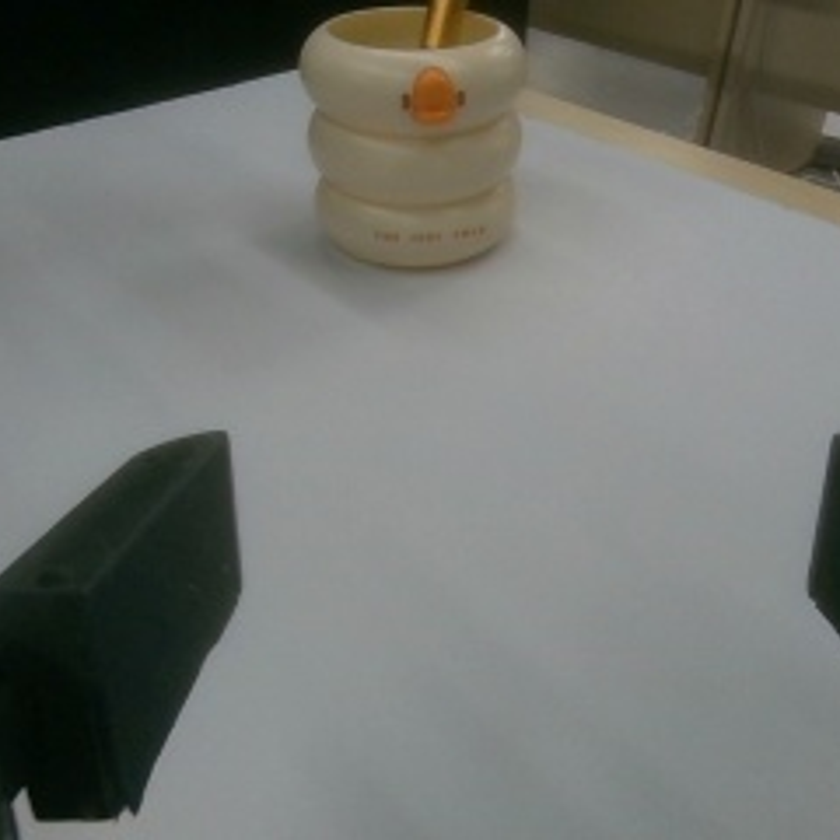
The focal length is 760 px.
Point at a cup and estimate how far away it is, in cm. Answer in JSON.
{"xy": [414, 127], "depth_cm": 32.2}
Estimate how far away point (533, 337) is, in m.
0.330
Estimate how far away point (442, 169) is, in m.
0.337
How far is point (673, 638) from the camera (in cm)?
21.6
